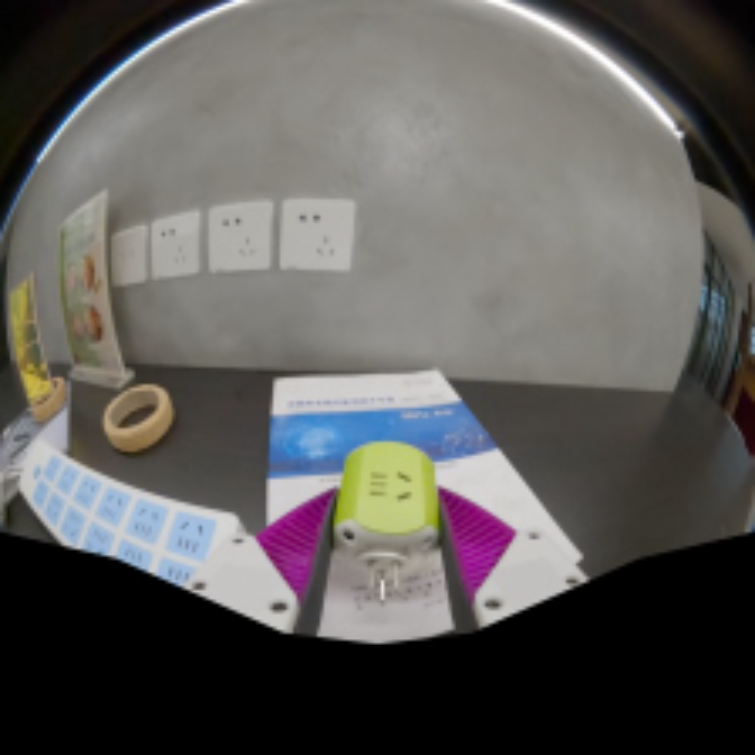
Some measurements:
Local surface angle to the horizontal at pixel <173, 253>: 89 degrees
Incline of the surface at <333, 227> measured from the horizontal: 89 degrees
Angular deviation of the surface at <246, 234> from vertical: 1 degree
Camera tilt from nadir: 60 degrees
